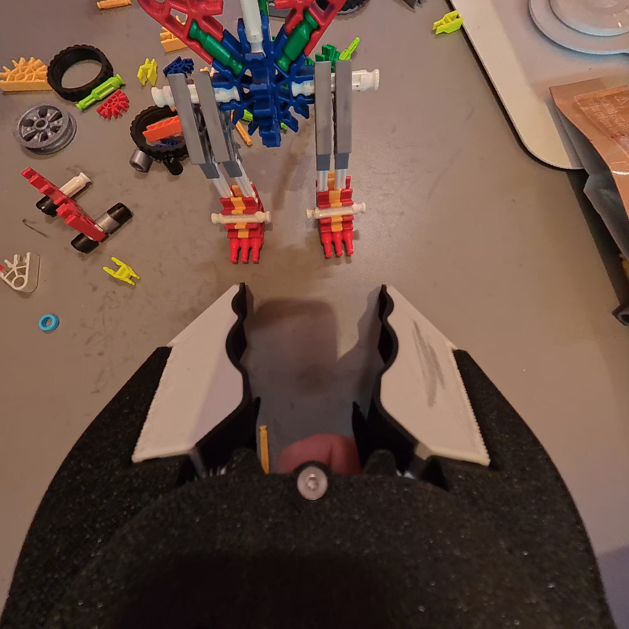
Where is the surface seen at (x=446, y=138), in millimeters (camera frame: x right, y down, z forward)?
(86, -115, 173)

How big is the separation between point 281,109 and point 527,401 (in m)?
0.181

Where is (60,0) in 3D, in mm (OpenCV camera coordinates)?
(-206, -255, 214)

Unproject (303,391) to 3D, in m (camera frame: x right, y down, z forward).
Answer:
(-0.006, 0.042, 0.143)

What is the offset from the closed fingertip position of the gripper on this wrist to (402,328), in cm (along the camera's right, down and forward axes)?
(3.3, 2.0, -5.2)

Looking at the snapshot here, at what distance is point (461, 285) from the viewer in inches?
5.96

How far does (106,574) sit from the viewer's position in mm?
40

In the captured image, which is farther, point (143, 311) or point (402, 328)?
point (143, 311)

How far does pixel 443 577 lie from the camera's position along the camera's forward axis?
0.133 feet

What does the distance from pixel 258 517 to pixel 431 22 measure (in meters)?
0.305

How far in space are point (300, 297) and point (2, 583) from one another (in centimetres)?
20.3

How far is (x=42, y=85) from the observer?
19.1cm

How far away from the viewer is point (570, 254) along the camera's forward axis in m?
0.152

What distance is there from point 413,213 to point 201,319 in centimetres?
13.6

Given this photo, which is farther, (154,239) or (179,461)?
(154,239)

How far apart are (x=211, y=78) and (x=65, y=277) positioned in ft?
0.484

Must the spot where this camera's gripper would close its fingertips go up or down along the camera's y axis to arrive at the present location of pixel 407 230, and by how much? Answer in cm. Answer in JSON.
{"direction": "up", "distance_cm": 3.6}

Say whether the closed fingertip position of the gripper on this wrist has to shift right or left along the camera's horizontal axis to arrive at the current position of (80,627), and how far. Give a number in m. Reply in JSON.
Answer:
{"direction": "left", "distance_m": 0.032}

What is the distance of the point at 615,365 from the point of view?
5.44 inches

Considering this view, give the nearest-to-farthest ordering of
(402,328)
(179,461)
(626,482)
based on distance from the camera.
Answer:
(179,461) < (402,328) < (626,482)

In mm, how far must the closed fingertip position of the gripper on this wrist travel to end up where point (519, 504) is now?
120

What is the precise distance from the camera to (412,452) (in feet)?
0.214

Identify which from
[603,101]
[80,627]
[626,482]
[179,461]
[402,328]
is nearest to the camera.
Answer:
[80,627]

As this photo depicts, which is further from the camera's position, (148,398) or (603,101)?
(603,101)

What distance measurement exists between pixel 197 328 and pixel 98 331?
100 millimetres

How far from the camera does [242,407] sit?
7.0 centimetres

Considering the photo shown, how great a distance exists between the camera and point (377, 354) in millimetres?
145
